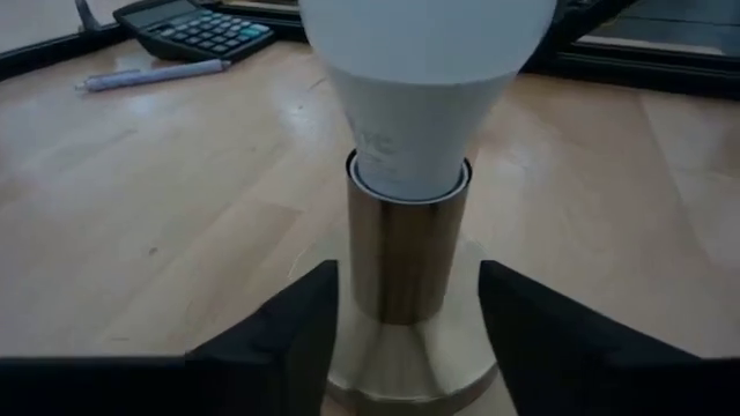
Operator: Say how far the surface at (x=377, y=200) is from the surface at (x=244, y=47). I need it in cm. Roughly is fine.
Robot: approx 40 centimetres
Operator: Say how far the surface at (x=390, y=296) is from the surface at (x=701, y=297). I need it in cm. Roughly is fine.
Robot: approx 16 centimetres
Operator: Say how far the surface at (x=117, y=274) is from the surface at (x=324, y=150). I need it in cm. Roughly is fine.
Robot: approx 15 centimetres
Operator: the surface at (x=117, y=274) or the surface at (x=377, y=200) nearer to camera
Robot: Should be the surface at (x=377, y=200).
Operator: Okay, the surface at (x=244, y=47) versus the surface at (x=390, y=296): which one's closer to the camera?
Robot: I'd say the surface at (x=390, y=296).
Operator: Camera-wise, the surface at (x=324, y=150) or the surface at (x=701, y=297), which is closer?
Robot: The closer one is the surface at (x=701, y=297).
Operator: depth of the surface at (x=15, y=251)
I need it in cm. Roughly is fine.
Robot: About 19 centimetres from the camera.
